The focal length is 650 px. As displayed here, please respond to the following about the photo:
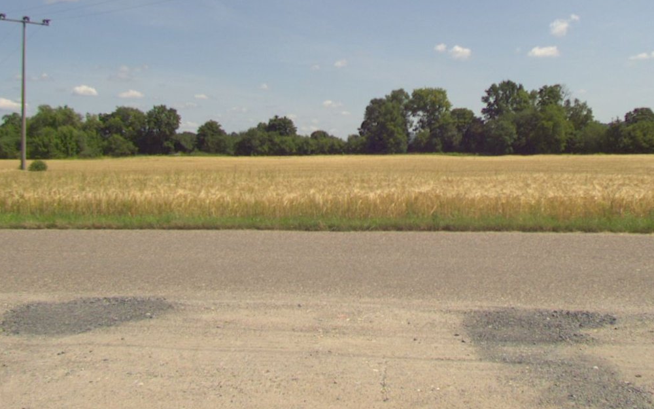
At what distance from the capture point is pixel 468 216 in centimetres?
1123

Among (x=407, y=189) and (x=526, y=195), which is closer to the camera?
(x=526, y=195)

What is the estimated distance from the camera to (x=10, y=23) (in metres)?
53.7

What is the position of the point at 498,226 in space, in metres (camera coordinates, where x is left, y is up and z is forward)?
(-2.77, -0.34, 10.46)

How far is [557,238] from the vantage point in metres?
9.47

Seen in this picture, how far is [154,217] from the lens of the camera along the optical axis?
12242 millimetres

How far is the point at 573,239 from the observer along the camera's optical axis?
9271 mm

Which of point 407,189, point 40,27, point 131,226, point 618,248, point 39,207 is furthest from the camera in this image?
point 40,27

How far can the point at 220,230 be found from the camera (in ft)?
37.5

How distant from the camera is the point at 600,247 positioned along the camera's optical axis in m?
8.46

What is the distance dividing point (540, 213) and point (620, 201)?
1.48 metres

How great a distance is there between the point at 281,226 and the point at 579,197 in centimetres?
555

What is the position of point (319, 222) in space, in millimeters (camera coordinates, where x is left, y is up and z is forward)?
(118, -276, 11185)

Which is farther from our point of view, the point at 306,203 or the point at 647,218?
the point at 306,203

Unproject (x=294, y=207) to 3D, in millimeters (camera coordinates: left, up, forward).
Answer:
(610, -38, 12862)

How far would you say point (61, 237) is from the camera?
1059 centimetres

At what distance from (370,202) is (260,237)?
10.2 feet

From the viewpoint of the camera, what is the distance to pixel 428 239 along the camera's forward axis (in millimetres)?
9568

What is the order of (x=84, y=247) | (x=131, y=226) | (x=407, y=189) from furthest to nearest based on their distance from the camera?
(x=407, y=189) > (x=131, y=226) > (x=84, y=247)

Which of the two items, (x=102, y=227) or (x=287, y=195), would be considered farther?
(x=287, y=195)

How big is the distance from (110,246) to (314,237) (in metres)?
2.94

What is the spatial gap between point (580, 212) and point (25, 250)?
927cm

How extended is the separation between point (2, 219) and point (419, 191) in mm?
7842
